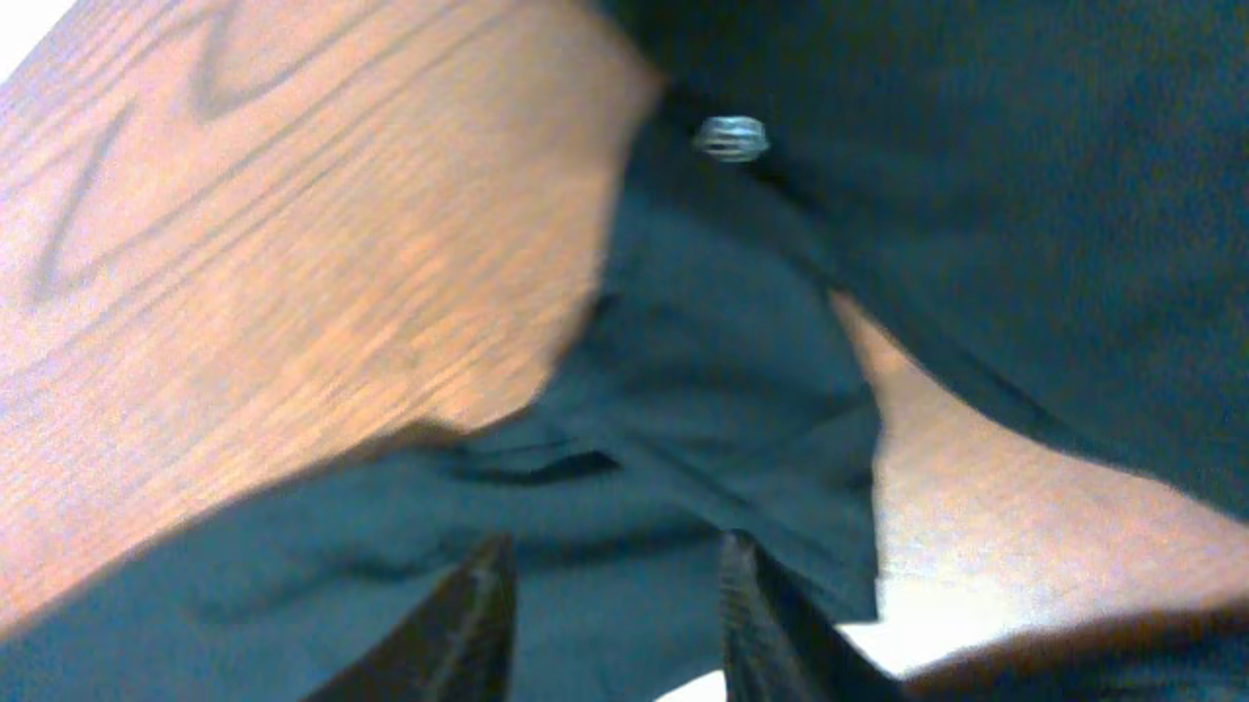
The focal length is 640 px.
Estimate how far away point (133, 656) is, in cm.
30.6
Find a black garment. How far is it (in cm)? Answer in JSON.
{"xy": [996, 184], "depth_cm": 18.9}
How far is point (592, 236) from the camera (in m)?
0.241
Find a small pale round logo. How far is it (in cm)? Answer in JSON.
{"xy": [730, 137], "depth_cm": 21.3}
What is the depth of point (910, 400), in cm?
21.3
